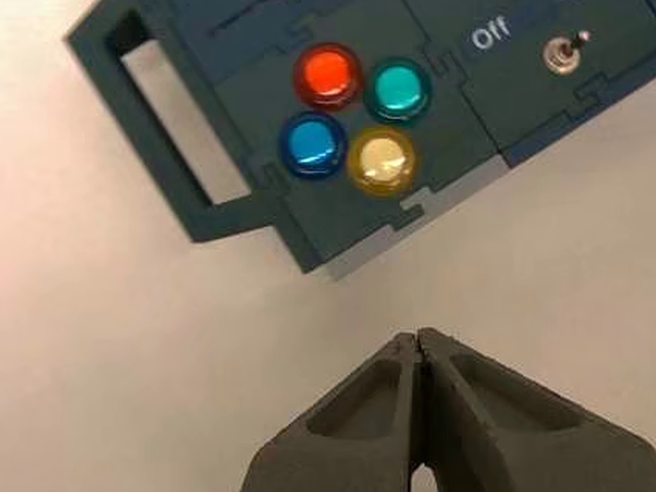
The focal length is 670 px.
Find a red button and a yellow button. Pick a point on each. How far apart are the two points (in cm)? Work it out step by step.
Red button: at (328, 73), depth ~ 30.4 cm
Yellow button: at (382, 155), depth ~ 30.5 cm
Offset across the image ~ 4.5 cm
Depth offset = 30.5 - 30.4 = 0.1 cm
Straight-line distance = sqrt(offset across the image**2 + depth offset**2) = sqrt(4.5**2 + 0.1**2) = 4.5 cm
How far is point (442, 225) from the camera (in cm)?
40.0
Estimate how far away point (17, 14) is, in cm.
39.7
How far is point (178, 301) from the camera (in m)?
0.399
